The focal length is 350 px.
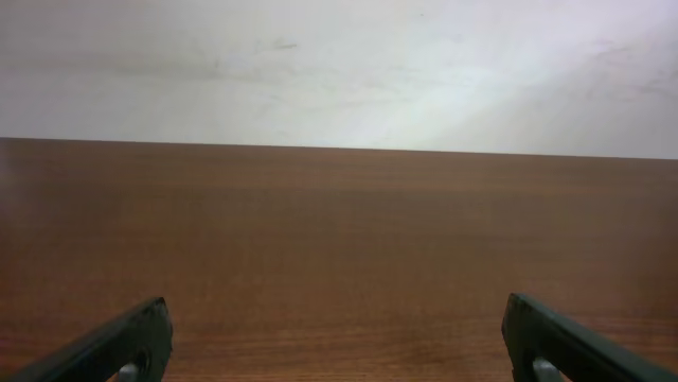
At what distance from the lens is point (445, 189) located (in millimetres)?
526

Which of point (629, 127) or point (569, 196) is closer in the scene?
point (569, 196)

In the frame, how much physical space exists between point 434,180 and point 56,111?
2.077 feet

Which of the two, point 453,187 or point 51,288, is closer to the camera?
point 51,288

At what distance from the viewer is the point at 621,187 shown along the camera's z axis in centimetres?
57.1

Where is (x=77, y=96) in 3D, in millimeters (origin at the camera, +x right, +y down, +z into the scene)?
(-429, -157, 555)

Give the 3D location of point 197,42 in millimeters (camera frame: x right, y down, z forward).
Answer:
(-221, -231, 529)

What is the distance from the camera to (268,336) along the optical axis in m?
0.287

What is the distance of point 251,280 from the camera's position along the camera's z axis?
0.340 meters

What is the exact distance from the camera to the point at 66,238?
37.7 centimetres

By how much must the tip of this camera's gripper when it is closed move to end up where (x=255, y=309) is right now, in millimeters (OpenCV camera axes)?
(-76, 72, 215)

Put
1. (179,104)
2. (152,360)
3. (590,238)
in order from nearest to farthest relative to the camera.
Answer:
(152,360)
(590,238)
(179,104)

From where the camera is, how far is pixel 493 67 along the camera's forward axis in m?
0.577

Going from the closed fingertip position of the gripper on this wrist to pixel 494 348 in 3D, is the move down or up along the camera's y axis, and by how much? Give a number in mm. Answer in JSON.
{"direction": "down", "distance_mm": 99}

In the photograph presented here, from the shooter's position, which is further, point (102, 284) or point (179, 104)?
point (179, 104)

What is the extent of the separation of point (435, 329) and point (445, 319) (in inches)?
0.62

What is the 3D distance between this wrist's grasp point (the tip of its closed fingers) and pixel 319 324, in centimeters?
22.2

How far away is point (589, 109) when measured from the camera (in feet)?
2.055

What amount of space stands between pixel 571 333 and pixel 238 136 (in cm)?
59.9

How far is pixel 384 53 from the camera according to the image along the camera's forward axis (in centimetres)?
55.6

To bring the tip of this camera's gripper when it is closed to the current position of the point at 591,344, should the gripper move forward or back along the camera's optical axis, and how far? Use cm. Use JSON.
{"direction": "back", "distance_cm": 3.0}

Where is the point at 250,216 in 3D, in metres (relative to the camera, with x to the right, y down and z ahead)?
(-0.113, 0.031, 0.432)

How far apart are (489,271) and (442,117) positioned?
328mm

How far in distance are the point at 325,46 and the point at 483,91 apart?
0.283m

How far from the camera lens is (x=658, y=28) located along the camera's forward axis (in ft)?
1.845

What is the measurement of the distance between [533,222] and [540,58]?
0.979 ft

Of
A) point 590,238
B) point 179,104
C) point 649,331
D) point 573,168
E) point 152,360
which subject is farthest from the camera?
point 573,168
